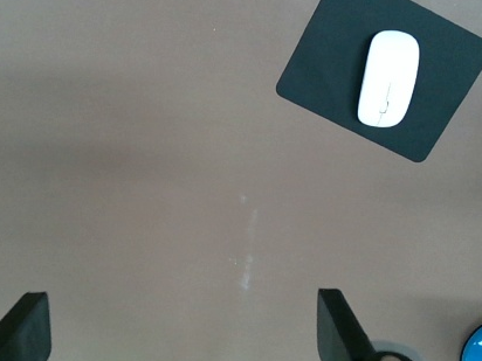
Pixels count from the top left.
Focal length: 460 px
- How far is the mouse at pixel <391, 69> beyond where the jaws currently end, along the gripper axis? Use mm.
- The mouse at pixel <391, 69> is 361 mm ahead.
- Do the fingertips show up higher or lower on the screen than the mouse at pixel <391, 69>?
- In the image, the fingertips appear lower than the mouse at pixel <391, 69>.
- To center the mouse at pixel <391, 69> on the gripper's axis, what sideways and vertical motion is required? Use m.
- It's 0.211 m right and 0.097 m up.
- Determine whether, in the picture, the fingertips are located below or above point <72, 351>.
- The fingertips appear above point <72, 351> in the picture.
